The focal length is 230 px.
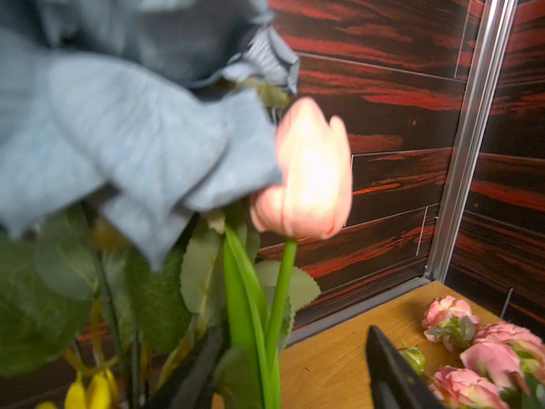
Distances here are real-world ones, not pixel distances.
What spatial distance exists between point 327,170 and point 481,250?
1.803ft

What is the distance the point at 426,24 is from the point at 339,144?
391mm

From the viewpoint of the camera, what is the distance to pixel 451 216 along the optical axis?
44.7 cm

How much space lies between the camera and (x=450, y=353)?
318mm

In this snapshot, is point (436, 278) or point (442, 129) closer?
point (442, 129)

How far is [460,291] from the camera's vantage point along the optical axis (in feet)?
1.544

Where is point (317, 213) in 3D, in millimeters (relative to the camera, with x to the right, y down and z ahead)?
(14, 2, 67)

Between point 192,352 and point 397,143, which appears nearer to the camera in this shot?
point 192,352

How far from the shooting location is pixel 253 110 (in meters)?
0.063

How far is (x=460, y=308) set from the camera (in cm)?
31.5

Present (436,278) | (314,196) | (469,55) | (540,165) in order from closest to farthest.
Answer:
(314,196) < (540,165) < (469,55) < (436,278)

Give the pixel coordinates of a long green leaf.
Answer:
[240,284]

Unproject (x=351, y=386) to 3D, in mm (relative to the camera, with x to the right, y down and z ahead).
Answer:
(103, 222, 288)

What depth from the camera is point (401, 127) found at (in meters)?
0.354

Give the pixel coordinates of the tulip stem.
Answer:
(280,284)

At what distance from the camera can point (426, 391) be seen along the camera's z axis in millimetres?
59

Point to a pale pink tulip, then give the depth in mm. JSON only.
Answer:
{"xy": [308, 169], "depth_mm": 66}

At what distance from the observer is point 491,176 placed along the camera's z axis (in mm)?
403

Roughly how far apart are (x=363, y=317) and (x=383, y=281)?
9.6 cm

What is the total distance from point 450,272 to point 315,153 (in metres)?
0.594
